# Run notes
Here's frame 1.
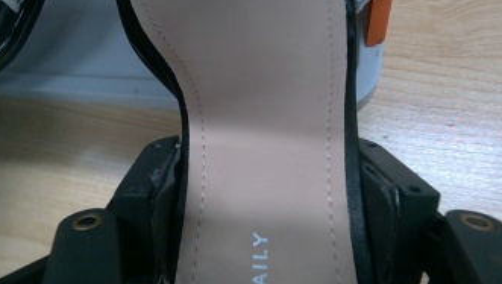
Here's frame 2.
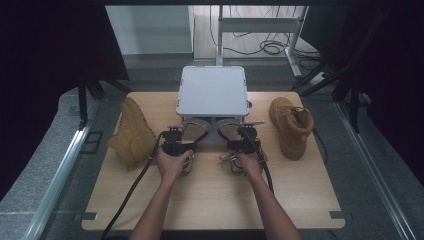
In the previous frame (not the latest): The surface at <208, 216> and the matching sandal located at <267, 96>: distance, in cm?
about 3 cm
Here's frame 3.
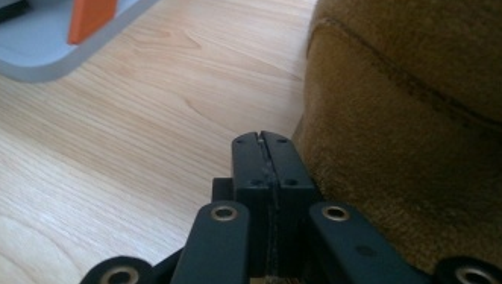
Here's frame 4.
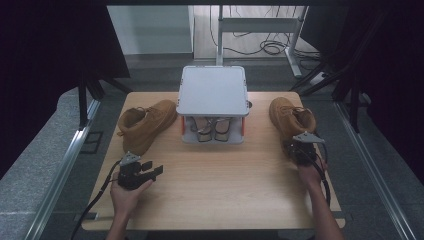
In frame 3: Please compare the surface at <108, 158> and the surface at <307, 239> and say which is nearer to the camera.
the surface at <307, 239>
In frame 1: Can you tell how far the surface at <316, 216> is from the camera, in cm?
about 8 cm
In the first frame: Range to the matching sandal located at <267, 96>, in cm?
about 9 cm
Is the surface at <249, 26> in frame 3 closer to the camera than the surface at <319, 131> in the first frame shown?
no
